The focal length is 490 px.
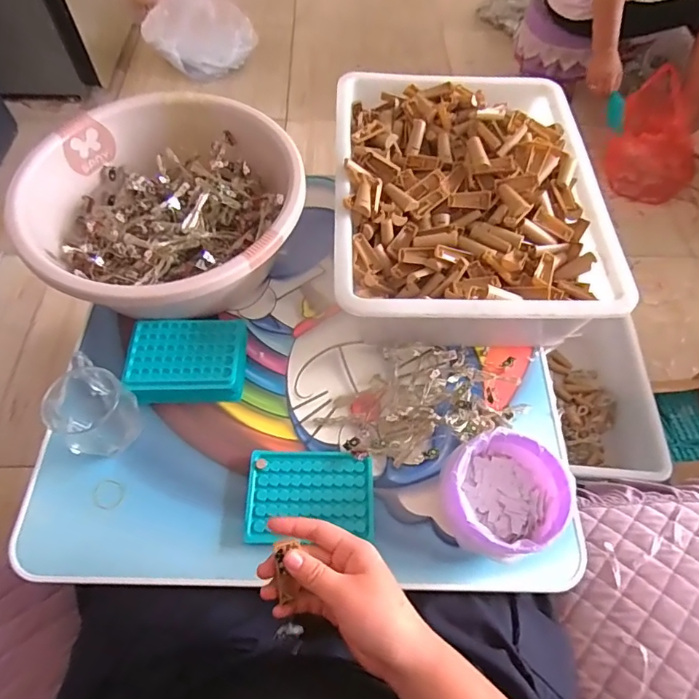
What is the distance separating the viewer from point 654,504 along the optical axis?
621 mm

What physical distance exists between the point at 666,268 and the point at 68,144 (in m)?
1.425

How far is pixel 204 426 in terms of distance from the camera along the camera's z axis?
56.9cm

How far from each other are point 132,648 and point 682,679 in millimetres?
549

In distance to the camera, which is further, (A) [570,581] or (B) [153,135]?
(B) [153,135]

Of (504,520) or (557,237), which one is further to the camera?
(557,237)

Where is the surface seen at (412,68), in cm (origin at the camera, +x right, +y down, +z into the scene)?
(24.1, -107.6, 186.7)

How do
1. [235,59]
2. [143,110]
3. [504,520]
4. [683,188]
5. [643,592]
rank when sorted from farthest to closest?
[235,59] > [683,188] > [143,110] > [643,592] > [504,520]

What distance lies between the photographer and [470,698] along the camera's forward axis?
0.329 metres

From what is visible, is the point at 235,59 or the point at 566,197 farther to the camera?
the point at 235,59

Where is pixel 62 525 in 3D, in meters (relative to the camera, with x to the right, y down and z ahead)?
(-0.299, 0.183, 0.508)

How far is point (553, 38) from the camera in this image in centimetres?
153.8

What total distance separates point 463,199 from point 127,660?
591 millimetres

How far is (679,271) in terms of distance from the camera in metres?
1.339

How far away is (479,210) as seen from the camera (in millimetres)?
587

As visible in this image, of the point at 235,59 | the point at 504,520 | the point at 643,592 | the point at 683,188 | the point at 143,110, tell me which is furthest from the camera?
the point at 235,59

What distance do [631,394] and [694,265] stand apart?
67.1 cm

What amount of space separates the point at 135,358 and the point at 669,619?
0.655 m

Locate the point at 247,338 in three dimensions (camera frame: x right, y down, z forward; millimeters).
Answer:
(-128, -13, 612)

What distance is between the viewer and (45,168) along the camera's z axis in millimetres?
597

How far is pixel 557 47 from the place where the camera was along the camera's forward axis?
154.4 centimetres

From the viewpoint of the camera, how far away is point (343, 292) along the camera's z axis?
50.8 centimetres

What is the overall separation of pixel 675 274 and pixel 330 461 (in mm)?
1254
